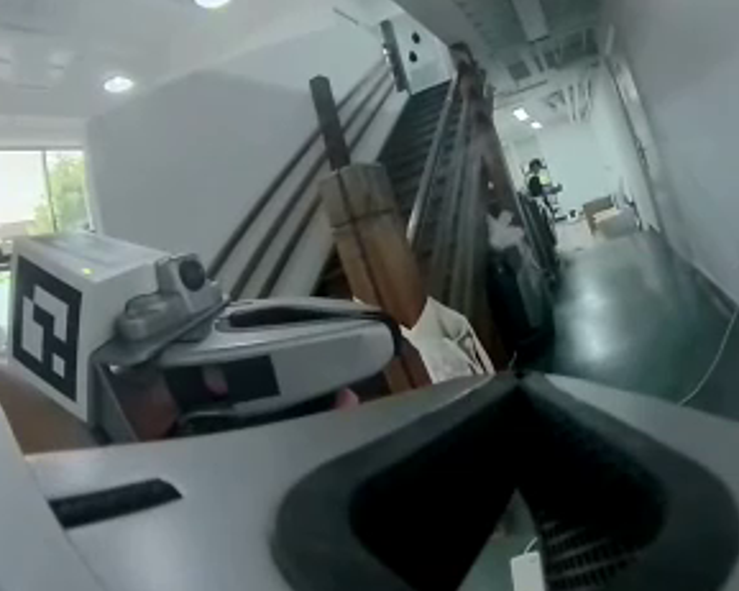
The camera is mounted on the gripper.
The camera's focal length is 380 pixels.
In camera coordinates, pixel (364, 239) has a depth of 1124mm.
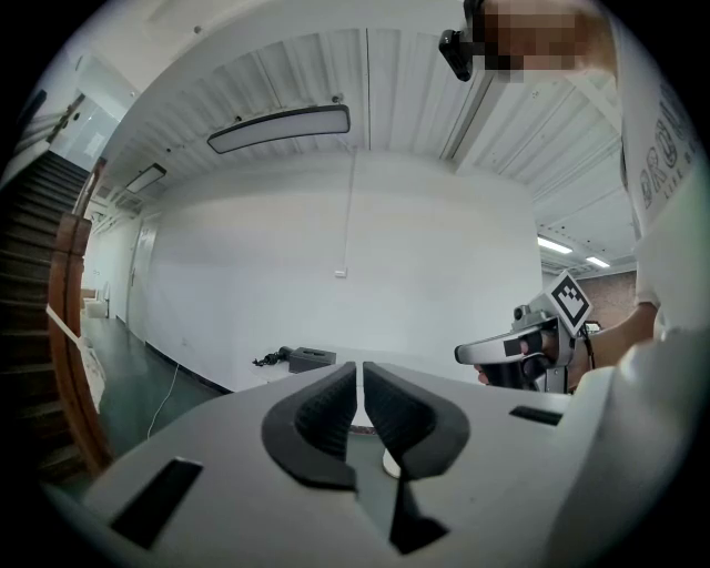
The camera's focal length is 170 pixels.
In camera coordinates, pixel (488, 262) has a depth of 1226mm.
